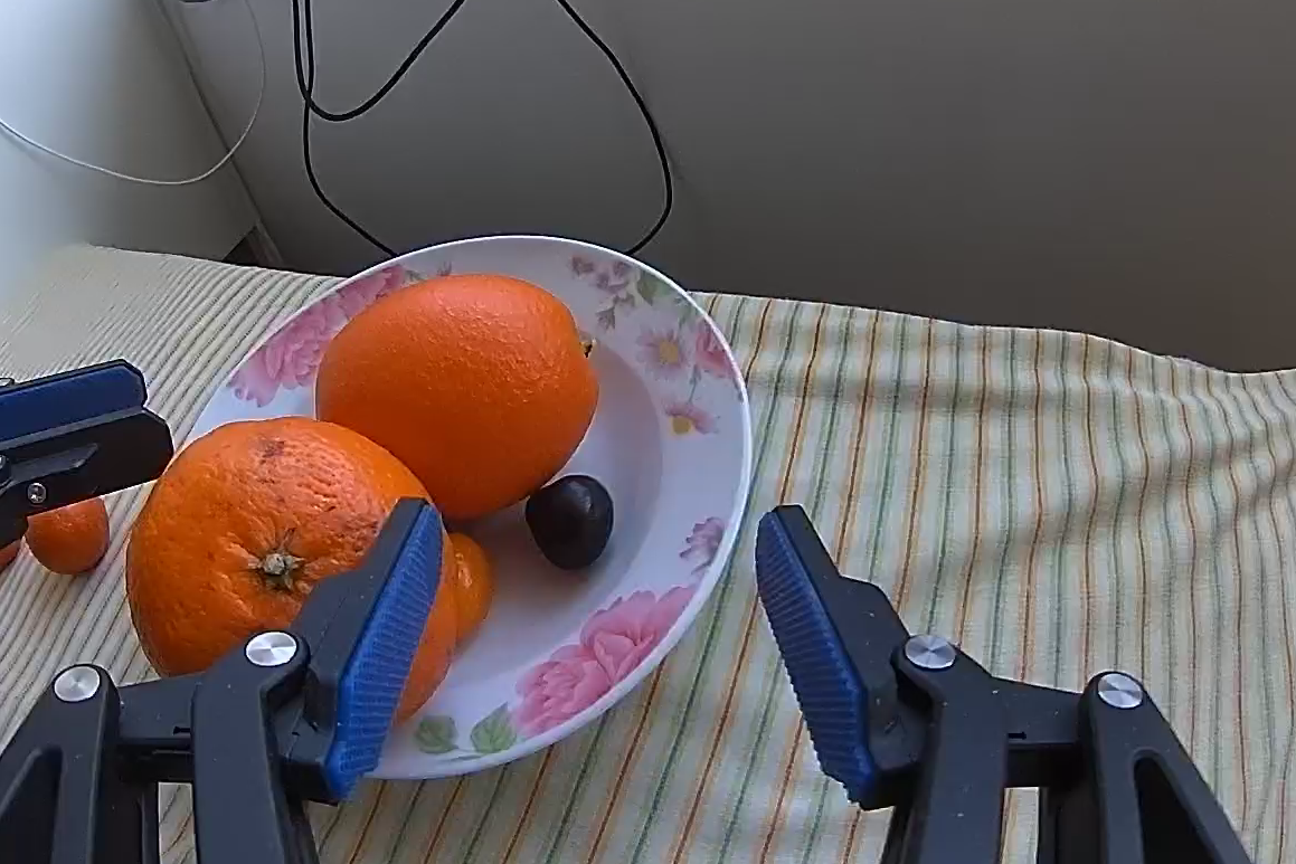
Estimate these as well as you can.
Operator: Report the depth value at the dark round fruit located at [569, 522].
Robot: 0.168 m
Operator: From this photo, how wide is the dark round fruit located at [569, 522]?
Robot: 0.023 m
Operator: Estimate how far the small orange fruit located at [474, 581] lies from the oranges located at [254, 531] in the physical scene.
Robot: 0.055 m
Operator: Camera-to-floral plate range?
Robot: 0.174 m
